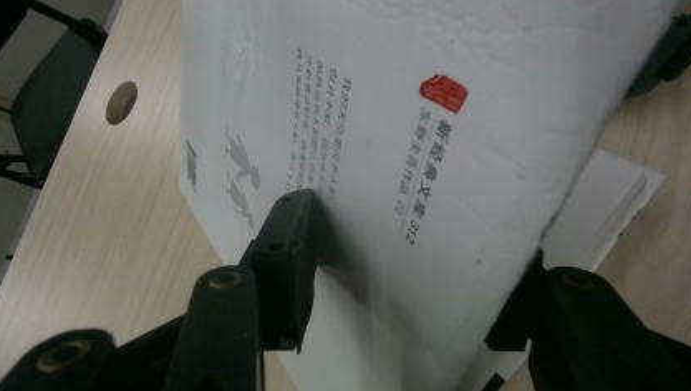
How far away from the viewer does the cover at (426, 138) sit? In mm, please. 69 mm.
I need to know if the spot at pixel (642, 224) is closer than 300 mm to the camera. Yes.
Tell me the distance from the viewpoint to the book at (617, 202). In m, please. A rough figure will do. 0.16 m.
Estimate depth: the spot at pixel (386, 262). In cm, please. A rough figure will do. 8 cm.
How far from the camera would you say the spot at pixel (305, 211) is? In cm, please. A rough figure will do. 9 cm.
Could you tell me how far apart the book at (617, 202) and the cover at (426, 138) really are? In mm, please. 146 mm.
